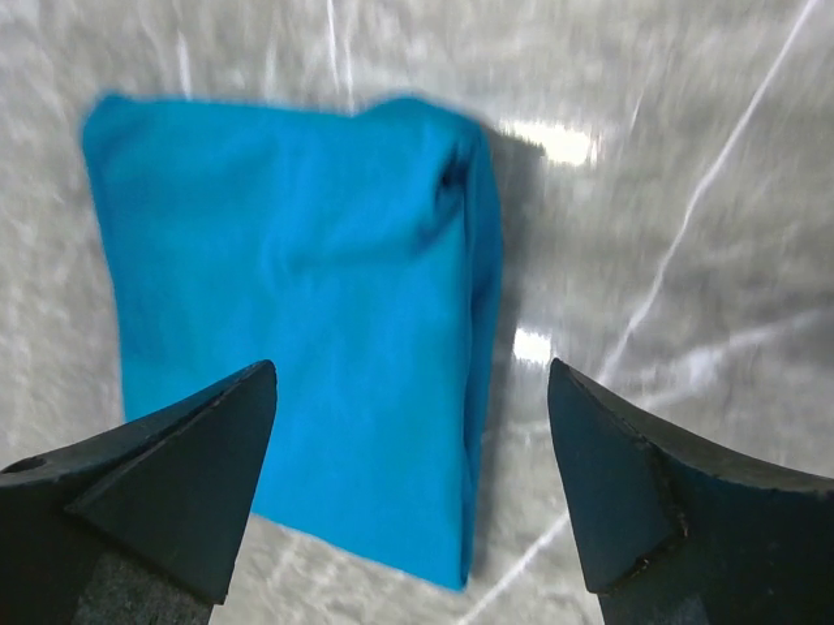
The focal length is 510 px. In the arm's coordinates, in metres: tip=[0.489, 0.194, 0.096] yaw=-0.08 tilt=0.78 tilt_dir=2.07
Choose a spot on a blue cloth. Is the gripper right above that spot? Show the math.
Blue cloth: at (322, 244)
Going straight down, the gripper lands at: (499, 318)
Error right in the picture ~ -0.071 m
Error up in the picture ~ 0.028 m
Picture right, in the arm's axes = (cos(yaw), sin(yaw)) = (cos(-0.08), sin(-0.08)) = (0.997, -0.080)
Picture up, in the arm's axes = (-sin(yaw), cos(yaw)) = (0.080, 0.997)
Move = error right * picture right + error up * picture up = -0.071 * (0.997, -0.080) + 0.028 * (0.080, 0.997) = (-0.069, 0.034) m
New position = tip + move = (0.489, 0.194) + (-0.069, 0.034) = (0.420, 0.228) m
Distance to move = sqrt((-0.069)**2 + 0.034**2) = 0.077 m
Lined up (within 0.02 m)? 0.077 >= 0.02, so no
